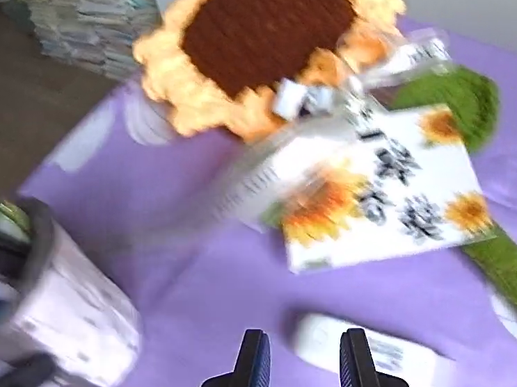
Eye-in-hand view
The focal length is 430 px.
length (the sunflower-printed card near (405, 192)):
0.104 metres.
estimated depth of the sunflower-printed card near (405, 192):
0.228 metres.
